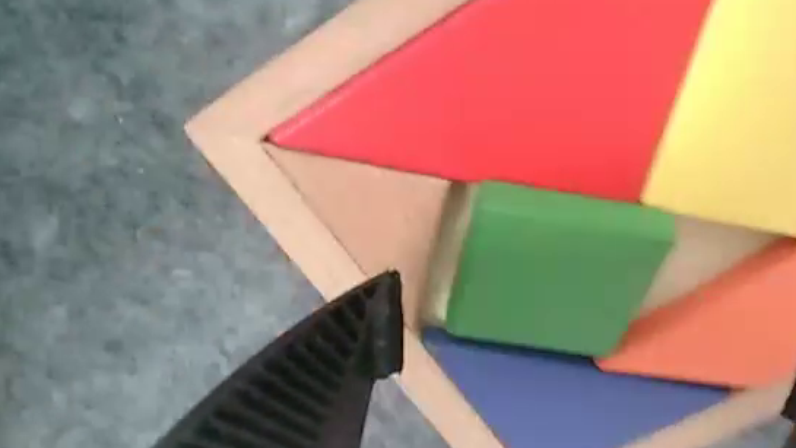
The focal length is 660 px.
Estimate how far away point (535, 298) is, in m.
0.135
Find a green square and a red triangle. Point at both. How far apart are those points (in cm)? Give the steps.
Green square: at (555, 270), depth: about 13.2 cm
Red triangle: at (544, 85), depth: about 12.0 cm
Offset in the image plane: about 3.5 cm
Depth offset = 13.2 - 12.0 = 1.2 cm
Total distance = sqrt(offset in the image plane^2 + depth offset^2) = sqrt(3.5^2 + 1.2^2) = 3.7 cm
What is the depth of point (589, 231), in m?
0.127
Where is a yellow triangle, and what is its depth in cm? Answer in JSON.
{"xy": [786, 139], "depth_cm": 12.2}
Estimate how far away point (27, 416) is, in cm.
16.7
